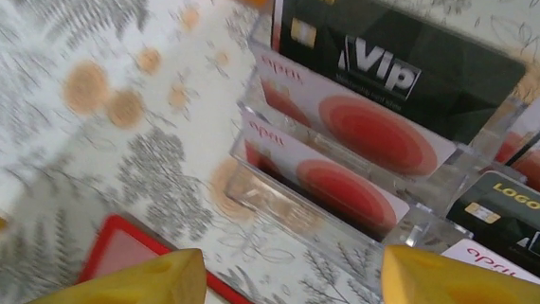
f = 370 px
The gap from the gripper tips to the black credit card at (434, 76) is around 79 millimeters.
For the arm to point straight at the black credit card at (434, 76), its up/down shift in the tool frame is 33 millimeters up.
